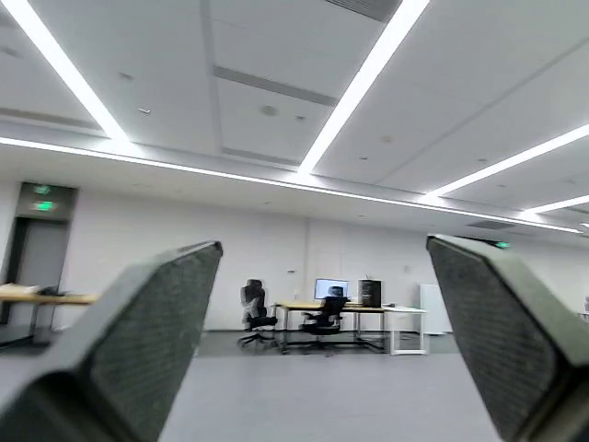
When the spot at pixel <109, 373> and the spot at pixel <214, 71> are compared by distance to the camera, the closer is the spot at pixel <109, 373>.
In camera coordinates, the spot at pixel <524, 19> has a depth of 1.61 m.
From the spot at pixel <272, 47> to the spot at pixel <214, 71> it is 0.52 m.
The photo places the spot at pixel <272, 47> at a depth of 1.92 m.
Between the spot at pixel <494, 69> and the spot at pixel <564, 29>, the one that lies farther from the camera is the spot at pixel <494, 69>.
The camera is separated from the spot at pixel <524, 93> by 2.13 m.
